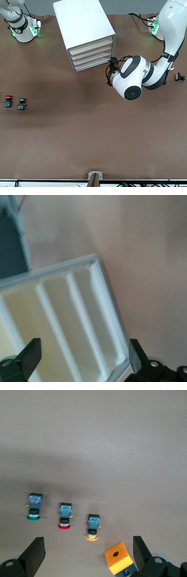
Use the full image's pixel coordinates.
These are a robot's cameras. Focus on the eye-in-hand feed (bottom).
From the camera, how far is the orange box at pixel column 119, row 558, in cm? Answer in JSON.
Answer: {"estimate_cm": 45.5}
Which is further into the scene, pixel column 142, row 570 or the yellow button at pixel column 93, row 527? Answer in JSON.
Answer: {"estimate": "yellow button at pixel column 93, row 527"}
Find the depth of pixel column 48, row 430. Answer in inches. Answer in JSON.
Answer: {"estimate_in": 16.8}
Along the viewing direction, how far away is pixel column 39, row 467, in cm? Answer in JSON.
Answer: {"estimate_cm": 44.6}
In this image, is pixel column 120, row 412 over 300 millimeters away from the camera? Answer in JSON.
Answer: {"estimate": true}
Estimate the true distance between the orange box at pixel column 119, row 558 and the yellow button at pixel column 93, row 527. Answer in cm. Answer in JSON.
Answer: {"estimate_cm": 12.4}
